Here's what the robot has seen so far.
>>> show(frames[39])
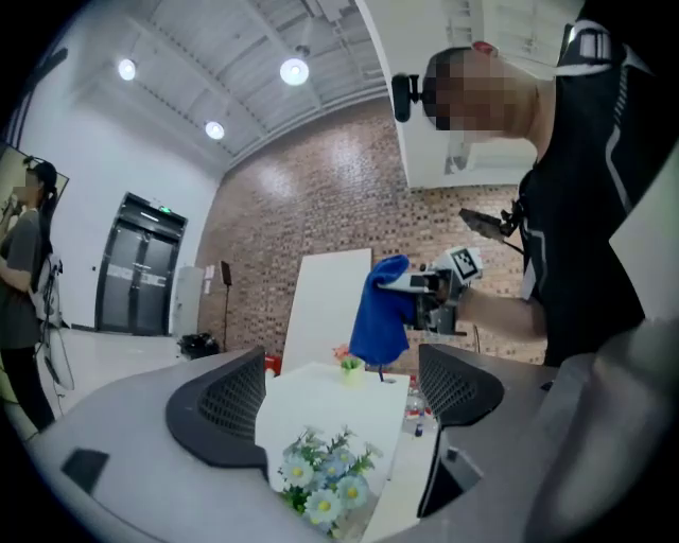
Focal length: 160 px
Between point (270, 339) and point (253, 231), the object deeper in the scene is point (253, 231).
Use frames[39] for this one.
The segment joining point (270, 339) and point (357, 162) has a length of 2.91 m.
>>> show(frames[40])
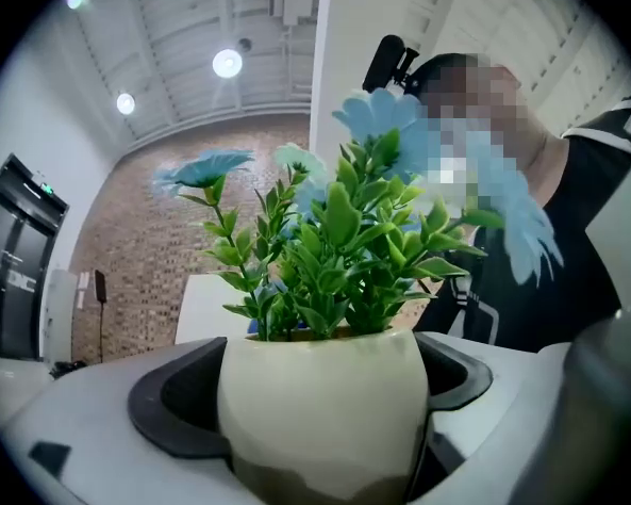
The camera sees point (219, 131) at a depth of 2.72 m.
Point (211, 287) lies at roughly 1.46 m from the camera.
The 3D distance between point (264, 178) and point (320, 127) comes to 1.37 m.
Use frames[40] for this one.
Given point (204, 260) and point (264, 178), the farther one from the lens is point (264, 178).
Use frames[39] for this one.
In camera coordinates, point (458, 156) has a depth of 1.54 m.
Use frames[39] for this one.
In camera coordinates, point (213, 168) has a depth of 3.93 m.
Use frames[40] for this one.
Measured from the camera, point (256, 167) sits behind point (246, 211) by 0.34 m.
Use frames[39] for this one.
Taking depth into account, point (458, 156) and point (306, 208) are 2.26 m apart.
